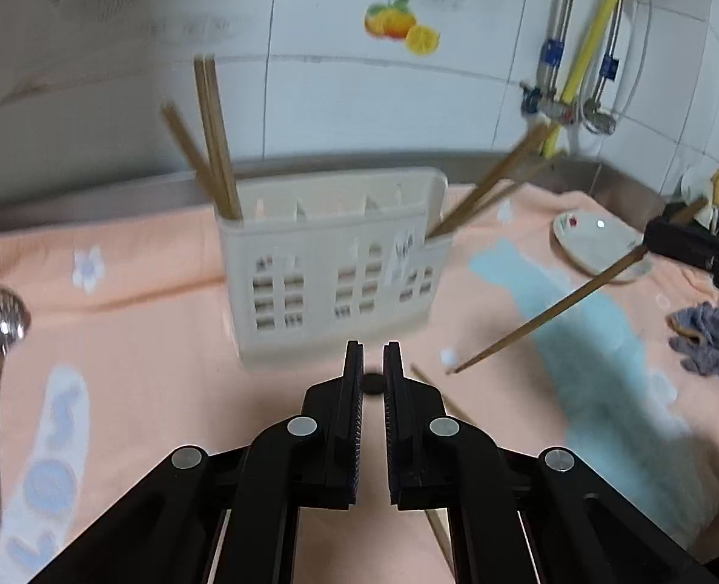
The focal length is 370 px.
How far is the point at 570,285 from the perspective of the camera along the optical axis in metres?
0.460

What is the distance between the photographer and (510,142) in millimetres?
507

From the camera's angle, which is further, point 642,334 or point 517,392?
point 642,334

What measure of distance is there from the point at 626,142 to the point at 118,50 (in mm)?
817

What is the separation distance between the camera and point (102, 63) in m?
0.236

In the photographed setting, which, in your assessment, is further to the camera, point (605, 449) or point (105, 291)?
point (105, 291)

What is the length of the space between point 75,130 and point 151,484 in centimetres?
37.1

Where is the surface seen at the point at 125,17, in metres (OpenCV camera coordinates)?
(-0.218, -0.240, 0.217)

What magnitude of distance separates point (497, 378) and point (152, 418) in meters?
0.303

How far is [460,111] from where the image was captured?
1.432 feet

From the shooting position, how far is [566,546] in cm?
4.4

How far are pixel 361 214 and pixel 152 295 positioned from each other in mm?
250

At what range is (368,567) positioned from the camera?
194 millimetres

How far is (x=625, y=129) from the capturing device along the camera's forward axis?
1.775 ft

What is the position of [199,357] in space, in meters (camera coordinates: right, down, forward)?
(-0.142, 0.060, 0.308)

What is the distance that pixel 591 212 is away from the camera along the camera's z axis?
1.859 feet

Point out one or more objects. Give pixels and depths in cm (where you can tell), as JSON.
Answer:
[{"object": "slotted metal spoon", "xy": [1, 371]}, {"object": "cream utensil caddy", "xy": [334, 268], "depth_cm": 26.6}, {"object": "grey cloth", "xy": [716, 346]}, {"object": "small white dish", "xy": [595, 243], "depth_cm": 53.6}, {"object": "peach towel", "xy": [140, 352], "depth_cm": 29.8}]

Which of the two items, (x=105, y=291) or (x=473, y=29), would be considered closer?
(x=105, y=291)
